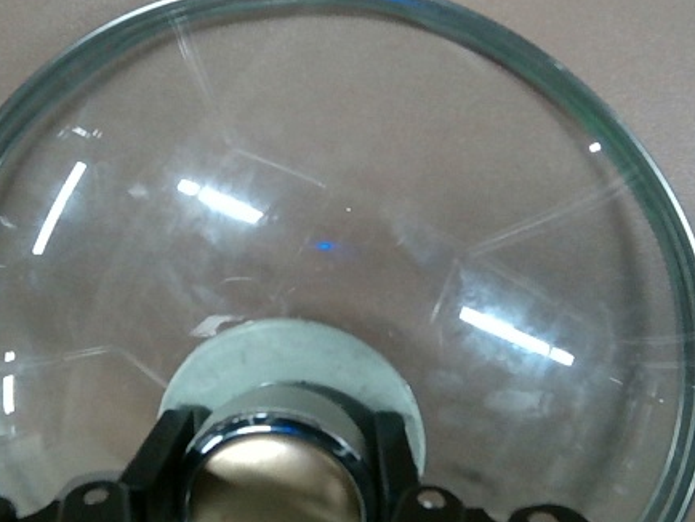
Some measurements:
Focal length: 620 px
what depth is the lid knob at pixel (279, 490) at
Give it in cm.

13.5

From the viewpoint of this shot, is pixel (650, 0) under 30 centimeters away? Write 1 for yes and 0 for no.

1

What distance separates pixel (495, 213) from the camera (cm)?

18.9

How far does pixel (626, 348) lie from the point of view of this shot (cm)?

19.8

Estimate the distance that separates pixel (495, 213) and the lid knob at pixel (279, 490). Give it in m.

0.102

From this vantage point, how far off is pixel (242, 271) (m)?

0.195

